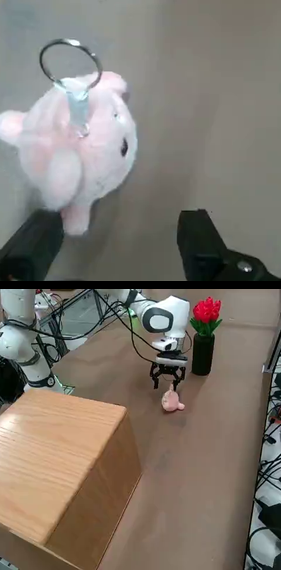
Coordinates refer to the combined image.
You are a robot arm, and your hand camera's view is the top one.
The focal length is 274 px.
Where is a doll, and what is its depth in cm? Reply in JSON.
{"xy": [78, 145], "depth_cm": 14.2}
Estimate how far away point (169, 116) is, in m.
0.23
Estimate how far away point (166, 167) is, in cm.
22.7
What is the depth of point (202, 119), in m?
0.24
